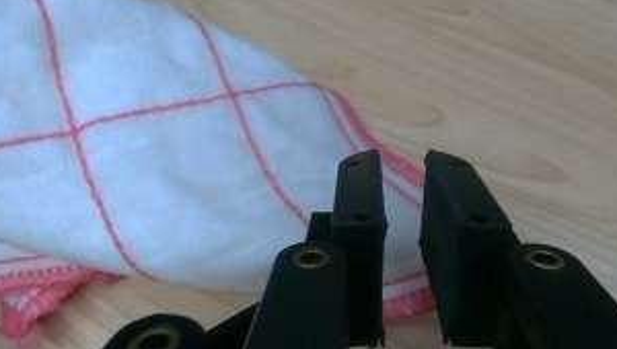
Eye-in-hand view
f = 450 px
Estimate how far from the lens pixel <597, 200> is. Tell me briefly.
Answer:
15 centimeters, roughly.
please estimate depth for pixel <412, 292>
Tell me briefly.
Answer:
13 centimeters from the camera.
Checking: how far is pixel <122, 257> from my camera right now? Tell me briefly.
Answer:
It's about 11 centimeters away.
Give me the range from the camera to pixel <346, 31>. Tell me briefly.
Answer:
Somewhere near 20 centimeters.
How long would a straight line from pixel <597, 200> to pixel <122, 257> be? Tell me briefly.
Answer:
roughly 15 centimeters
